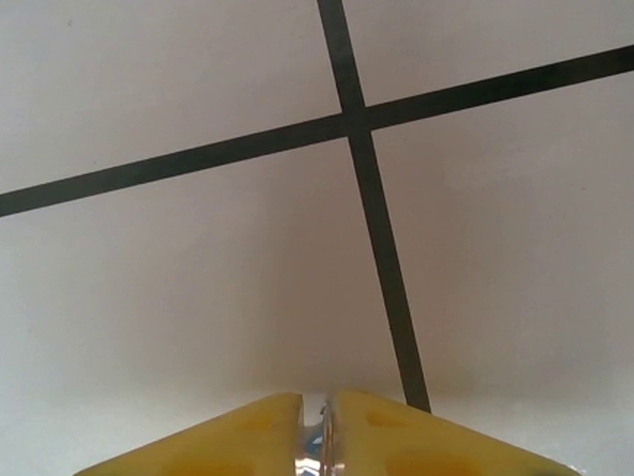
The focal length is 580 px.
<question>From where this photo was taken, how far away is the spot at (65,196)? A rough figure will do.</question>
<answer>The spot at (65,196) lies at roughly 10cm from the camera.</answer>
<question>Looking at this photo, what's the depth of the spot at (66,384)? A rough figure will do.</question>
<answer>The spot at (66,384) is at a depth of 11cm.</answer>
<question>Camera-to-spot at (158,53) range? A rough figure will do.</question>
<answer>The spot at (158,53) lies at roughly 10cm from the camera.</answer>
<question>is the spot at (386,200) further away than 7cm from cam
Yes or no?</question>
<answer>yes</answer>
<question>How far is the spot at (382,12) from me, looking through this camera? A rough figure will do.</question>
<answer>Measured from the camera, the spot at (382,12) is 9cm away.</answer>
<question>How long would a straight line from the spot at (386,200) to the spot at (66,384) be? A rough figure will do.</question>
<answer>The straight-line distance between the spot at (386,200) and the spot at (66,384) is 7cm.</answer>
